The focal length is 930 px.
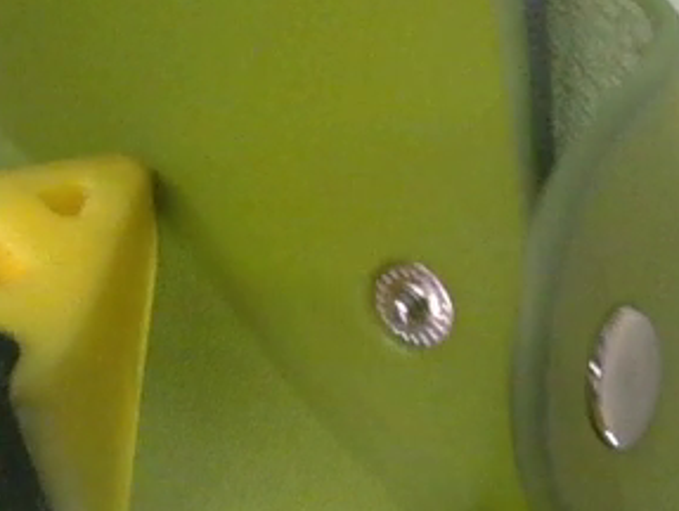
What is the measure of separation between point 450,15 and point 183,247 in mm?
42

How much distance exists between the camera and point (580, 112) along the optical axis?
83 millimetres

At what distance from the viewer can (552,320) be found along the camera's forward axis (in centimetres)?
6.3

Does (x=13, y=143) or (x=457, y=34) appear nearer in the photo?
(x=457, y=34)

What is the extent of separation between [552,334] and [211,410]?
55 millimetres

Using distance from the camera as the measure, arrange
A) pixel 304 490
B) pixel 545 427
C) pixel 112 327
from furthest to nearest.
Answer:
pixel 304 490, pixel 112 327, pixel 545 427

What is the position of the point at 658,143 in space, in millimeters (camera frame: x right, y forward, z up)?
(26, 74, 9)

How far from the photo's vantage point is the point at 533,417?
6.3 cm

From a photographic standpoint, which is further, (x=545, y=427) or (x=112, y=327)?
(x=112, y=327)

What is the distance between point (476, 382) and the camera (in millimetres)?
85

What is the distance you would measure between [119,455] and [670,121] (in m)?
0.06

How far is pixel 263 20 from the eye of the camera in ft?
0.28

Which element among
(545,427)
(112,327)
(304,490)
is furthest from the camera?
(304,490)

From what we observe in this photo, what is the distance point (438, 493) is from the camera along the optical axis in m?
0.09

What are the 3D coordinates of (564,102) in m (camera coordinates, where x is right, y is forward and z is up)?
(0.021, 0.084, 0.014)

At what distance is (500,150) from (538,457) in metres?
0.03

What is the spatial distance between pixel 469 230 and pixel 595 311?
0.02m

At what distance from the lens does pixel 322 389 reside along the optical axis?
9.7cm

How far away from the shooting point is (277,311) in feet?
0.32

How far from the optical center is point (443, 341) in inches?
3.39

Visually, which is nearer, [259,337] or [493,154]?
[493,154]

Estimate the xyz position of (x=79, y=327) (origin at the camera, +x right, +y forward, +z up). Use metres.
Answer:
(-0.020, 0.075, -0.006)
